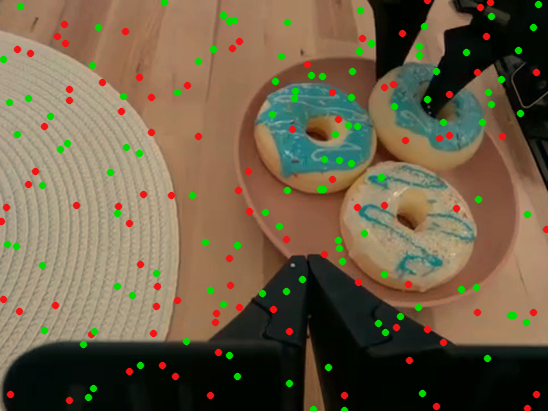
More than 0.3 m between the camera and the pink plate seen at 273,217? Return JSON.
{"estimate": false}
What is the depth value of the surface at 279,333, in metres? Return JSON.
{"estimate_m": 0.061}
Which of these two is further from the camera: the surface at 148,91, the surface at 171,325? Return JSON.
{"estimate": "surface at 148,91"}
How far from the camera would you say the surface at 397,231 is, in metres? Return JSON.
{"estimate_m": 0.209}
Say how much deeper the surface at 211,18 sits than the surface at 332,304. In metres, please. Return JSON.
{"estimate_m": 0.251}
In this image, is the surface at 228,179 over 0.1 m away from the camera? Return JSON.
{"estimate": true}
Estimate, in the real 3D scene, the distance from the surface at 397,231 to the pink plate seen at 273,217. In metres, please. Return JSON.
{"estimate_m": 0.072}
